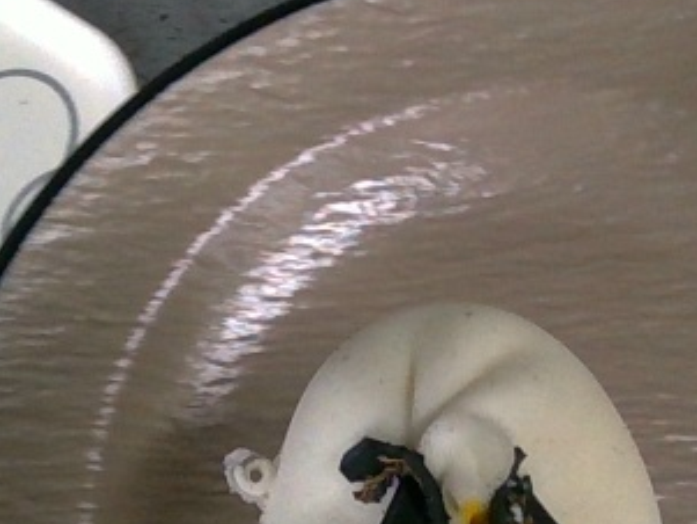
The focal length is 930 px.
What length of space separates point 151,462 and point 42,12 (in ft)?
0.470

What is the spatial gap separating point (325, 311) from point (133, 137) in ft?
0.168

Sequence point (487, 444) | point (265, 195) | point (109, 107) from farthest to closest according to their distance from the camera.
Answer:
point (109, 107)
point (265, 195)
point (487, 444)

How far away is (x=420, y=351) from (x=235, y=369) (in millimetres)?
84

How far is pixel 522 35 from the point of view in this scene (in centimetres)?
19.2

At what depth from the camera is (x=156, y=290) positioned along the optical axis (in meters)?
0.182

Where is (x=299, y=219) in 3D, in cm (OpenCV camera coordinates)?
(-1.0, -0.9, 19.3)

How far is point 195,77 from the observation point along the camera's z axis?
0.188 m

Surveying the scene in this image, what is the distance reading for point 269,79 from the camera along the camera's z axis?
0.624 feet

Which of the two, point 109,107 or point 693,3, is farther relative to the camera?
point 109,107

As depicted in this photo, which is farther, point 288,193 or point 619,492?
point 288,193

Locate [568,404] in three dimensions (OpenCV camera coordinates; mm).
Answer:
(25, 16, 105)

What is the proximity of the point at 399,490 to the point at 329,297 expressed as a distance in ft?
0.329

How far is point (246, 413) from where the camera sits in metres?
0.181

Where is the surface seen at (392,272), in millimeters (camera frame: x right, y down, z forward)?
(9, 2, 191)

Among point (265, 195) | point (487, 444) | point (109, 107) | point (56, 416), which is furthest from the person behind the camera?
point (109, 107)

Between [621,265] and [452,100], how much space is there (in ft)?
0.160

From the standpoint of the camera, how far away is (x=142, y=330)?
7.08 inches

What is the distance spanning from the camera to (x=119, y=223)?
0.181m

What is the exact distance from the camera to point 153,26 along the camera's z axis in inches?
10.42

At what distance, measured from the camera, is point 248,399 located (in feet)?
0.596

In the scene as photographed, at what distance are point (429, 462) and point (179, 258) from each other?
0.103 m

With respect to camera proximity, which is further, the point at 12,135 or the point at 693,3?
the point at 12,135
